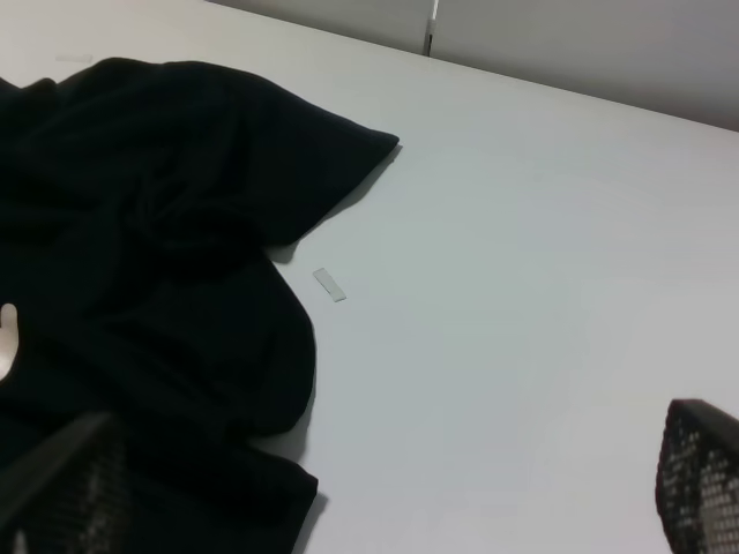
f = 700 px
the small white strip at (329, 285) z distance from camera - 48 cm
depth of pixel (552, 25) - 65 cm
larger camera distance pixel (343, 283) or pixel (609, 466) - pixel (343, 283)
pixel (545, 22) depth estimate - 65 cm
